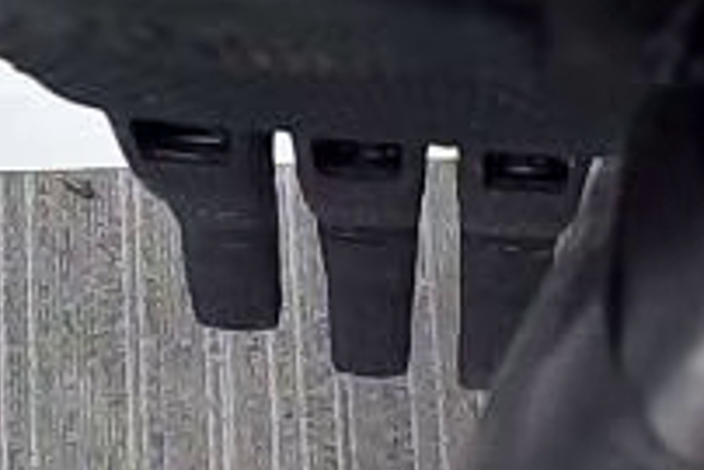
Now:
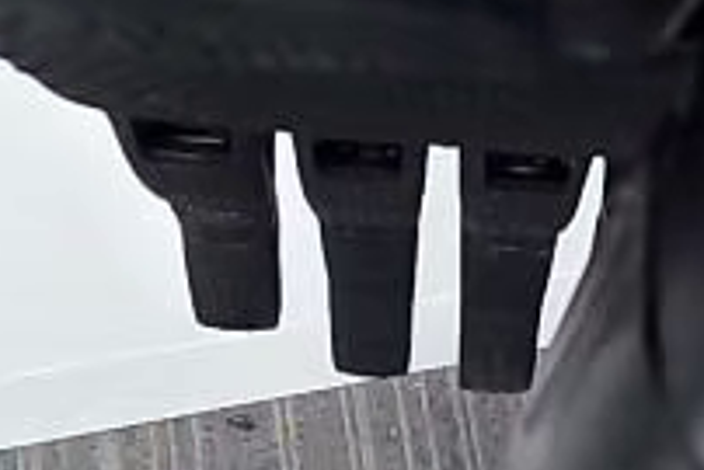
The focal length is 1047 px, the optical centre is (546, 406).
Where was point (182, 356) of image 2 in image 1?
[8, 104]
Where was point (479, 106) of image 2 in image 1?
on the gripper
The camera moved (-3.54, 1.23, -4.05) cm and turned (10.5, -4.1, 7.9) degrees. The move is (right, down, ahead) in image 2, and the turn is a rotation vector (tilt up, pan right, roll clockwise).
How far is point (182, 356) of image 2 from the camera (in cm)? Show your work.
Same point in image 1: (8, 104)
Lens distortion: small
With the camera's turn undone = (8, 104) rotated by (-10.5, 4.1, -7.9) degrees = (92, 376)
Disparity in x = 92 − 182 = -90 px
Pixels from centre = 92 − 546 = -454 px
Depth = (focal length × move right − pixels from centre × move ahead) ÷ disparity = (1047 × (-3.54) − (-454) × (-4.05)) ÷ (-90) = (-3706.38 − 1838.7) ÷ (-90) = -5545.08 ÷ (-90) = 61.6 cm
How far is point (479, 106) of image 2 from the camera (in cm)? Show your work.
Same point in image 1: it moves with the camera, so can't triangulate
Depth ≈ 7.0 cm
